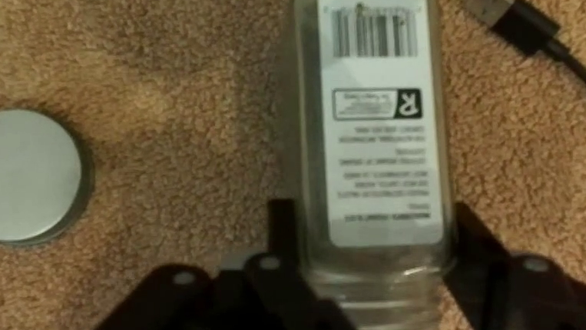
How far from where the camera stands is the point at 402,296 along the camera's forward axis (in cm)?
15.2

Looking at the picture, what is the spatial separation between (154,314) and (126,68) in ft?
0.36

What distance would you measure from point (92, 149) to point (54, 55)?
1.36 inches

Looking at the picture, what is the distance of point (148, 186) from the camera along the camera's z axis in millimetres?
184

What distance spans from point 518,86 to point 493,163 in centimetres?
2.9

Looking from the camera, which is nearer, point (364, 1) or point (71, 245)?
point (364, 1)

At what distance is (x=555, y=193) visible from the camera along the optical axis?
19.6 cm

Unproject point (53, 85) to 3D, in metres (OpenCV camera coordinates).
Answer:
(-0.081, -0.027, 0.186)

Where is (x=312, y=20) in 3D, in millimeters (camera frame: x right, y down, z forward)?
(5, -39, 154)

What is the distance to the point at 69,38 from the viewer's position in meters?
0.19

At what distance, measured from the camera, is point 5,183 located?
17.1 cm

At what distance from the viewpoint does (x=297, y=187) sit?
0.510 feet

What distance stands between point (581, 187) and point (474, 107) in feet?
0.15

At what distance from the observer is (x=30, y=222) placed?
0.556 ft

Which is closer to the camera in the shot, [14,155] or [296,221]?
[296,221]

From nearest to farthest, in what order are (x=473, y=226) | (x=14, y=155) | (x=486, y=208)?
(x=473, y=226)
(x=14, y=155)
(x=486, y=208)

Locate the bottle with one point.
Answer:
(373, 127)

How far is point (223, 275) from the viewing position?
0.13m
